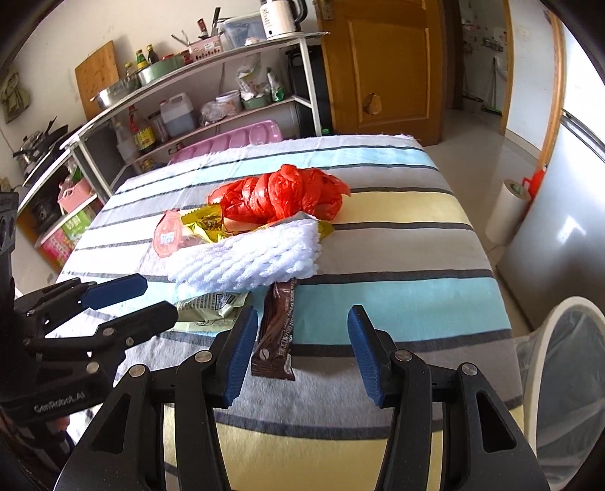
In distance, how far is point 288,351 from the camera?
0.421ft

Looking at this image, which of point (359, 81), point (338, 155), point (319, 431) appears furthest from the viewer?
point (359, 81)

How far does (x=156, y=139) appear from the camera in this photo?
0.95 meters

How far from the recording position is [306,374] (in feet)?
0.40

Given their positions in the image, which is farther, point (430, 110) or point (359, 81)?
point (430, 110)

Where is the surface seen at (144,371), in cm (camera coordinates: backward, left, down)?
(-6.2, 5.7, 4.3)

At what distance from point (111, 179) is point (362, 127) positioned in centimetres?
129.1

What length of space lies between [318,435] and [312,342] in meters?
0.06

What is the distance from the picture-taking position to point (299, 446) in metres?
0.09

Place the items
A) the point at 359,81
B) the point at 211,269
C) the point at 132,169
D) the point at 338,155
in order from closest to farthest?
the point at 211,269
the point at 338,155
the point at 359,81
the point at 132,169

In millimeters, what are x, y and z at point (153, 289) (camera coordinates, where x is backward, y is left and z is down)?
(-184, 138, 34)

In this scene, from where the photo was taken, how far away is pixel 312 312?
0.15 meters

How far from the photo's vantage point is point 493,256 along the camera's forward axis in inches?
26.52

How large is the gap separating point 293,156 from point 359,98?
3.146 feet

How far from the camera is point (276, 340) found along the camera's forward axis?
12.7 centimetres

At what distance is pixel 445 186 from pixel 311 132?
3.603ft

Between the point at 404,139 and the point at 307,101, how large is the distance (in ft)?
2.67

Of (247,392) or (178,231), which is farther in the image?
(178,231)

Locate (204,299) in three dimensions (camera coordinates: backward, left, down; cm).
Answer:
(-15.0, 6.7, 3.2)

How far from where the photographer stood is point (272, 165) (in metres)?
0.29

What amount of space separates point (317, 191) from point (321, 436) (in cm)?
16.3

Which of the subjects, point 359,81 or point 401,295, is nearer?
point 401,295

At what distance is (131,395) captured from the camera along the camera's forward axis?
0.163ft
